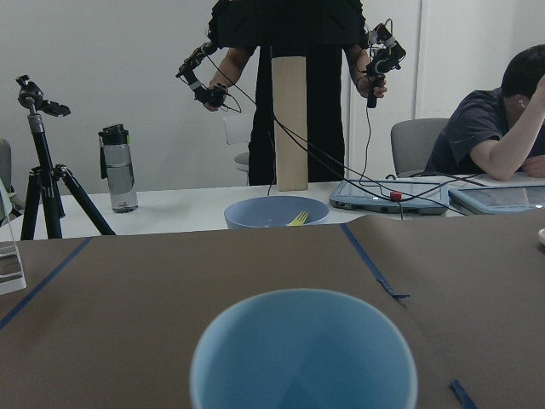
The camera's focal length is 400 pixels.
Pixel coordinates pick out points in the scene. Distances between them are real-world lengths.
Q1. Judging from the image, how far is pixel column 25, row 234 from pixel column 277, row 89?
A1. roughly 0.734 m

Q2. Quick one: pixel column 277, row 89 nearer the lens than pixel column 25, row 234? Return a boolean.
A2. false

Q3. Compute the norm of the vector from pixel column 501, row 89 to pixel column 438, row 258.
A3. roughly 1.162 m

Q4. Compute the depth of pixel column 257, row 125 in camera coordinates.
A4. roughly 1.345 m

Q5. Hey, which is nearer the camera, pixel column 111, row 350 or pixel column 501, row 89?
A5. pixel column 111, row 350

Q6. What distance is pixel column 53, row 285 from the camera at?
A6. roughly 0.470 m

Q7. Say how far pixel column 53, row 285 is from pixel column 257, row 125.
A7. roughly 0.972 m

Q8. depth from camera for pixel column 438, row 258
A8. roughly 0.502 m

